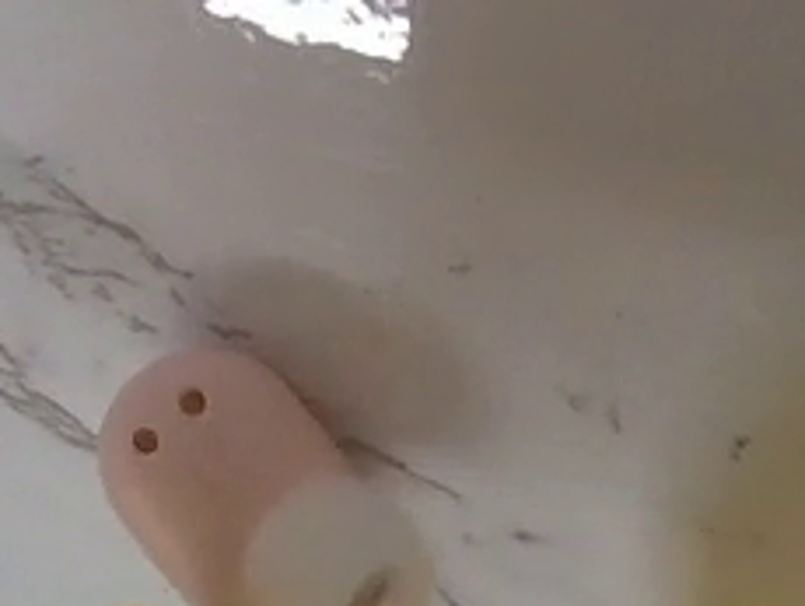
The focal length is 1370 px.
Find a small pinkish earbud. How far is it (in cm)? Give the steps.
Position in the image: (232, 488)
Edge pixels: (183, 589), (337, 452)
Apparent size = √((337 − 183)² + (589 − 452)²) = 206 px
Actual size ≈ 1.4 cm
Distance from the camera = focal length × actual size ÷ apparent size = 1370 × 1.4 ÷ 206 = 9.3 cm
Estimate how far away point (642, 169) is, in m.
0.079
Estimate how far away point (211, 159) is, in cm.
9.4
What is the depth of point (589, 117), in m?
0.079
